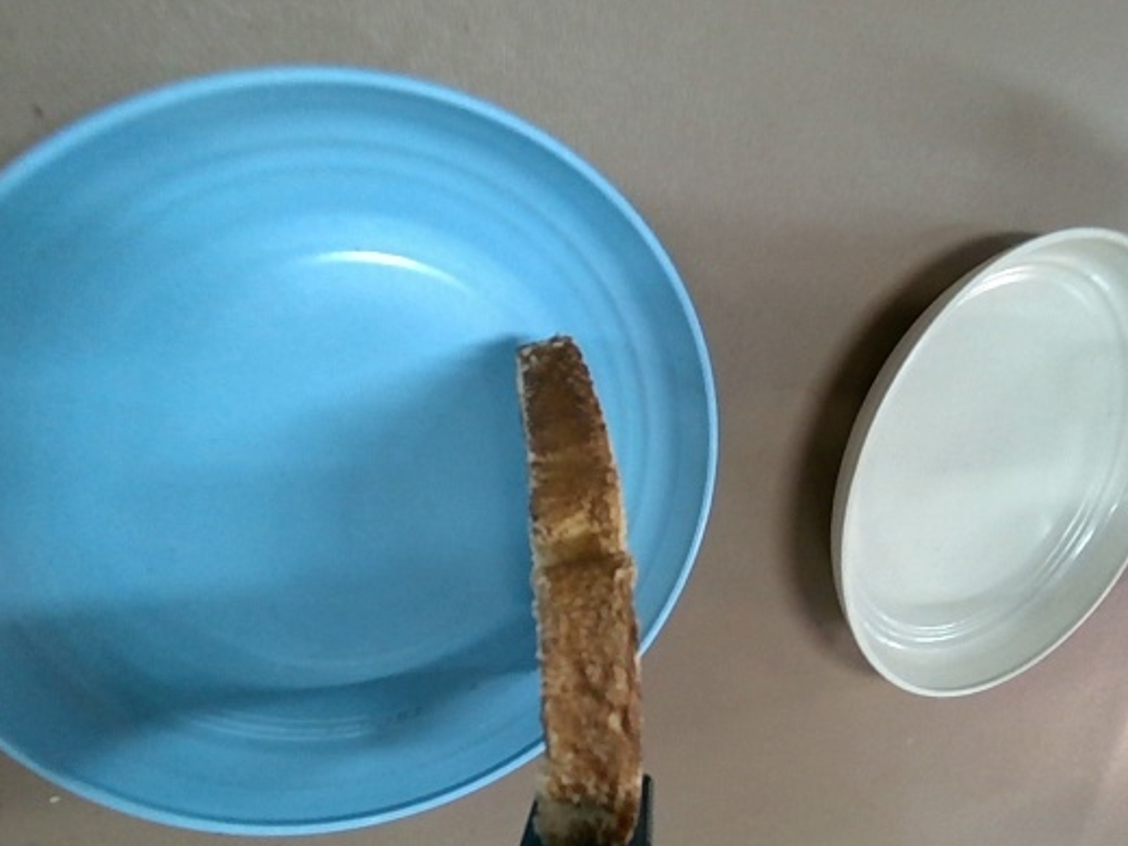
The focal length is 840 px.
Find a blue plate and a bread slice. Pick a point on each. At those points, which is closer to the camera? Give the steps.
Blue plate: at (244, 304), depth ≈ 20.0 cm
Bread slice: at (582, 562), depth ≈ 13.6 cm
Comparison: 13.6 < 20.0
Closer to the camera: bread slice
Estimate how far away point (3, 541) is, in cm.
18.7
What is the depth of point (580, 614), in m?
0.131
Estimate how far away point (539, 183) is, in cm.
21.0
